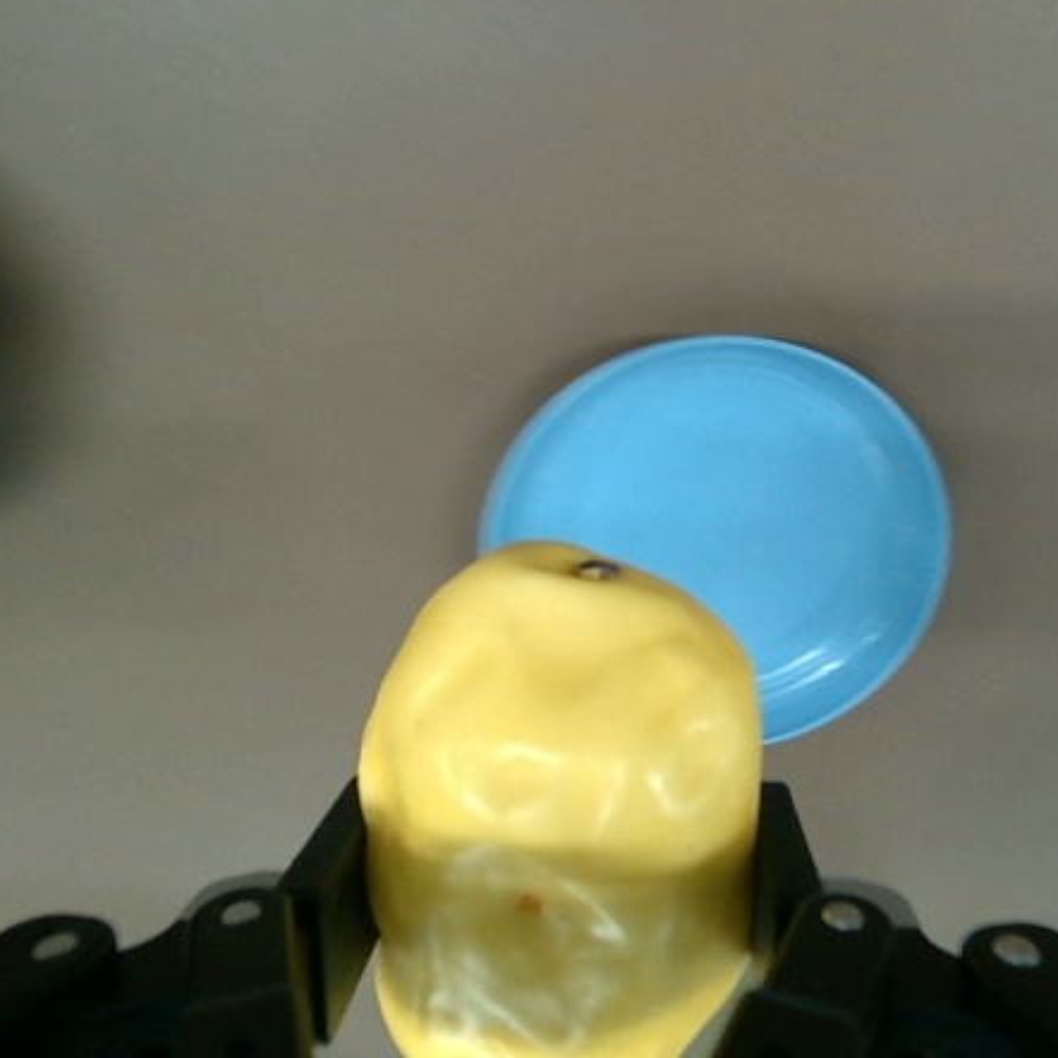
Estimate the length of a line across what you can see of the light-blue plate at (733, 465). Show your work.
Physical size: about 19.2 cm
Edge pixels: (566, 391), (923, 631)
Size in pixels = sqrt((923 - 566)^2 + (631 - 391)^2) = 430 px
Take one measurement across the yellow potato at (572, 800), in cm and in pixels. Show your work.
Physical size: about 5.8 cm
Edge pixels: (362, 800), (757, 800)
Size in pixels = 757 - 362 = 395 px
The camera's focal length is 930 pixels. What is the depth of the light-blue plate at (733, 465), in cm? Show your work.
Depth = focal length * physical size / size in pixels = 930 * 19.2 / 430 = 41.5 cm
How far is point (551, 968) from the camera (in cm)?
12.4
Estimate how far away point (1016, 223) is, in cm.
36.8
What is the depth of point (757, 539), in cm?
41.4
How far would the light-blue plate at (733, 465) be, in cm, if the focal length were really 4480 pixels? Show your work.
Depth = focal length * physical size / size in pixels = 4480 * 19.2 / 430 = 200.0 cm
